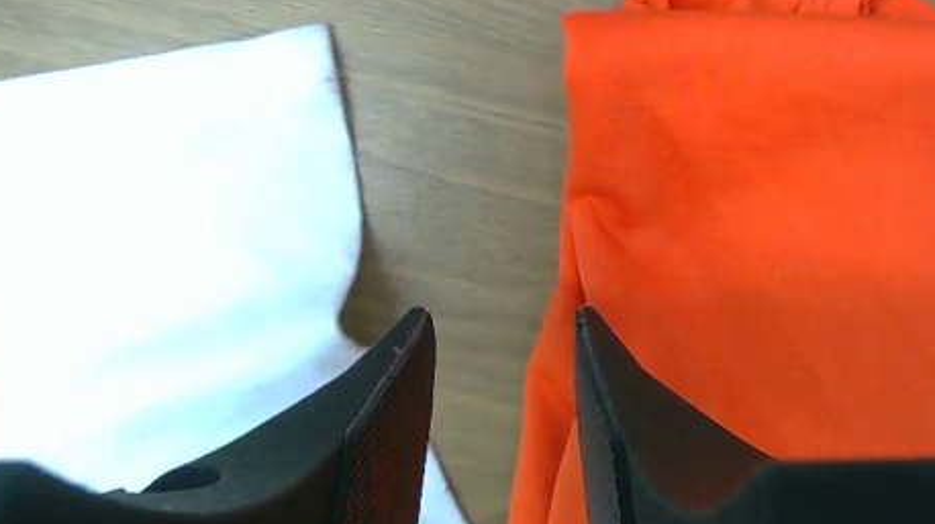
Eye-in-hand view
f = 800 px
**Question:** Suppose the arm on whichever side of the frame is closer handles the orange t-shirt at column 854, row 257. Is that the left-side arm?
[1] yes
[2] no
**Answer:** 2

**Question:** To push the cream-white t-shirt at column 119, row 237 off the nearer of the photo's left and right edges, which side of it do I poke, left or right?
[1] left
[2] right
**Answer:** 2

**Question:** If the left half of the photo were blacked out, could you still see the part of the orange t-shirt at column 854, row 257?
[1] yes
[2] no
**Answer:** 1

